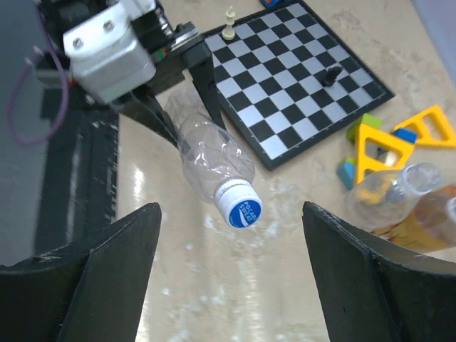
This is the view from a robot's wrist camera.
forward TCP travel left to the bottle located at (219, 169) - 64 mm
L/R offset from the jaws to the white cap located at (238, 202) - right: 5 mm
sideways alignment to the bottle located at (219, 169) - left: 10 mm
fingertip advance needed to reach the white cap located at (238, 202) - 27 mm
